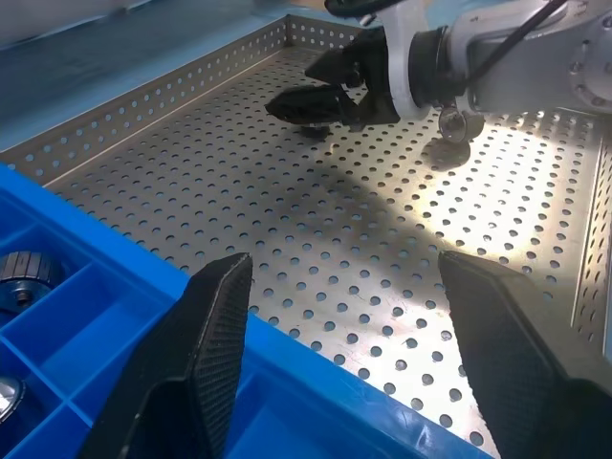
Q1. how far is the blue tray at pixel (x=87, y=325) from pixel (x=13, y=388) in real life
A. 12.9 cm
B. 4.8 cm
C. 21.0 cm
D. 7.9 cm
A1. B

Q2. delta depth pixel (x=452, y=183) vs the blue tray at pixel (x=87, y=325)?
A. 17.4 cm
B. 10.2 cm
C. 50.7 cm
D. 29.7 cm
A2. B

Q3. What distance is pixel (x=54, y=305) from the camera at?
A. 19.1 cm
B. 8.9 cm
C. 89.2 cm
D. 41.3 cm
A3. A

Q4. Can you see whether pixel (x=301, y=245) or pixel (x=318, y=38) is farther from the camera?
A. pixel (x=301, y=245)
B. pixel (x=318, y=38)
A4. B

Q5. Camera-wise, pixel (x=587, y=259) or pixel (x=131, y=116), which is closer?
A. pixel (x=587, y=259)
B. pixel (x=131, y=116)
A5. A

